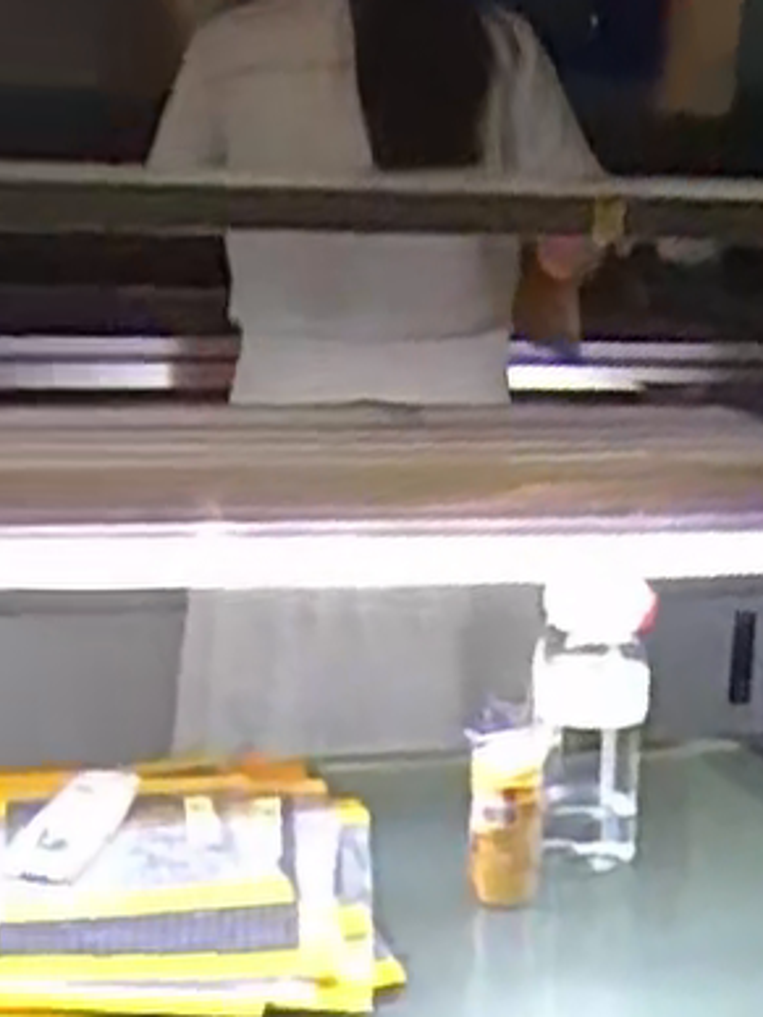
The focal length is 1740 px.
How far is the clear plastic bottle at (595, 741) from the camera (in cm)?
137.4
